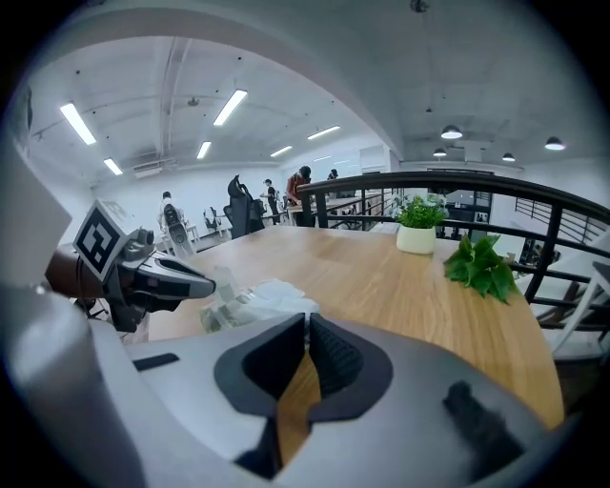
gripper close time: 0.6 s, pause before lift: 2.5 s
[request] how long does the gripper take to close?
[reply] 0.6 s
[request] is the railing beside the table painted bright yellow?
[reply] no, it's black
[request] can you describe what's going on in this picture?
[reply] a wide, rounded view shows a gripper over a wooden table with a potted plant, some loose green leaves and a crumpled pale plastic-looking item on it. behind a dark railing there's a bright, white room with ceiling lights and a few people in the background.
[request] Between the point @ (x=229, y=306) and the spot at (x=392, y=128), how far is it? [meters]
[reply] 4.715
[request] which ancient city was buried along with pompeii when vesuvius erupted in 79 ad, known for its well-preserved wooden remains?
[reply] herculaneum
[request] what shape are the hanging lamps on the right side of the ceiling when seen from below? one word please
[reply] round
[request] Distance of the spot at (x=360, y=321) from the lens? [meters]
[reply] 0.210
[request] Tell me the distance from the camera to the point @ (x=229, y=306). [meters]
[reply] 0.176
